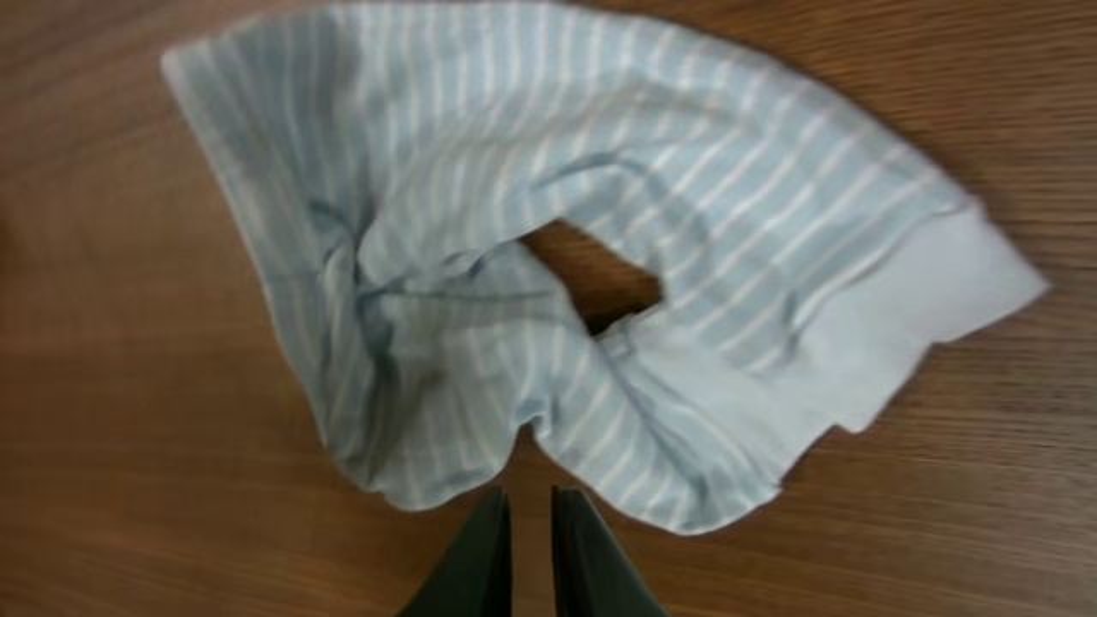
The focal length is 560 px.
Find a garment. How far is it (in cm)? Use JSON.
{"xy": [417, 129], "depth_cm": 20.7}
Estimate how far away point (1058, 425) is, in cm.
16.2
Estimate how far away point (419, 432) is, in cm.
19.6
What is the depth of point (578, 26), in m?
0.17
